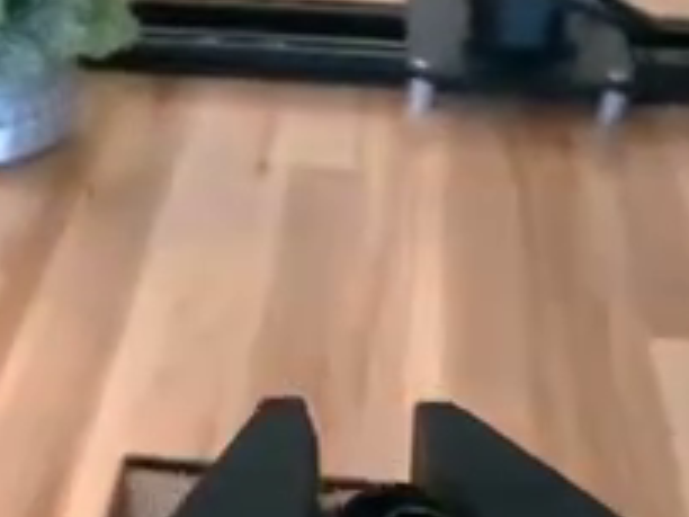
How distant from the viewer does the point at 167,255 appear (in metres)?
0.512

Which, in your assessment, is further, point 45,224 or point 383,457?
point 45,224

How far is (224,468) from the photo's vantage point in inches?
3.45

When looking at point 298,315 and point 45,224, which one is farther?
point 45,224

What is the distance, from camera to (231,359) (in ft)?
1.506

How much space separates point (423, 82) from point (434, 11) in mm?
63

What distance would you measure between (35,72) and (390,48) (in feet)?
0.730

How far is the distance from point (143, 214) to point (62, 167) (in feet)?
0.211

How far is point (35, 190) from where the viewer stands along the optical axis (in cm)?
55.0

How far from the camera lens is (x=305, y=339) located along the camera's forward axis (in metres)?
0.471

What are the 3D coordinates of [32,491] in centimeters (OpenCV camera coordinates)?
(-11.6, 8.6, 39.7)

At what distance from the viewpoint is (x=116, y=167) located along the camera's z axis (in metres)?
0.568

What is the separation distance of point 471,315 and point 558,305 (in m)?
0.041

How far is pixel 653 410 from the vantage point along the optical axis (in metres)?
0.446

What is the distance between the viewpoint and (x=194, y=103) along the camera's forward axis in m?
0.624

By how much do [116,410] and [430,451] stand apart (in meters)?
0.345

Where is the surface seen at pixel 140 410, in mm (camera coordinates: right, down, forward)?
(-82, 61, 433)

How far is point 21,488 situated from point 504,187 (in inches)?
11.40

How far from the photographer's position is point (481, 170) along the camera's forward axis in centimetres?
58.1

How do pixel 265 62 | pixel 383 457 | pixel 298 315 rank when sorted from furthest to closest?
pixel 265 62 > pixel 298 315 > pixel 383 457

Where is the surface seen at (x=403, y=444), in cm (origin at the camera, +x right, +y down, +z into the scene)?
(2.2, 7.2, 42.5)

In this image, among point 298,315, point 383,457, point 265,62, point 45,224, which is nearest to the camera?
point 383,457
